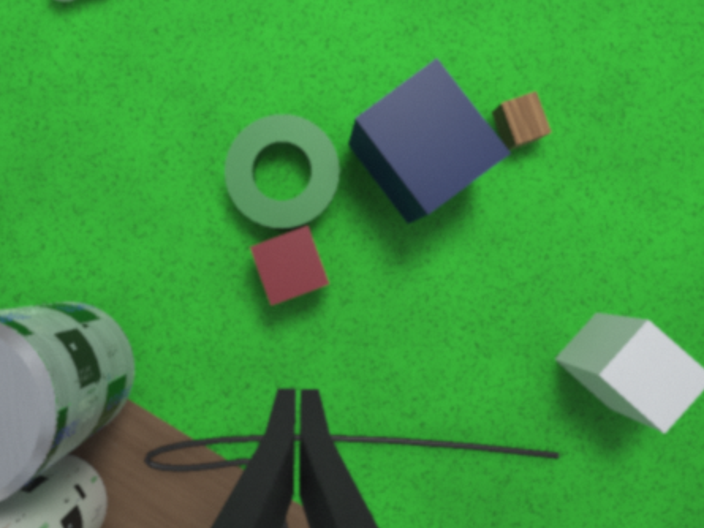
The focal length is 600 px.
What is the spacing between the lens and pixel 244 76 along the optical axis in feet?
1.09

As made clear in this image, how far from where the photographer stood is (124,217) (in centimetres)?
32.7

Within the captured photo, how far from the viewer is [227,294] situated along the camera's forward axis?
1.084ft

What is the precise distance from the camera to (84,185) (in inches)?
12.81

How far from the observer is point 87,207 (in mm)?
325

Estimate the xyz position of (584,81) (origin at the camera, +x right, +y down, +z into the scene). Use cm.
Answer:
(12.9, -10.3, 34.6)

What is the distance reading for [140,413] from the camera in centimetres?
32.5

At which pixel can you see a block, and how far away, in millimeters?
(424,143), 280 millimeters

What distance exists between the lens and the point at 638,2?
0.35 m

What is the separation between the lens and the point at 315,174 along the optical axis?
31.6cm

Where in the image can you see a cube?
(290, 266)

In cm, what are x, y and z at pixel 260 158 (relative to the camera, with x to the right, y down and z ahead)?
(-5.2, -5.9, 32.9)
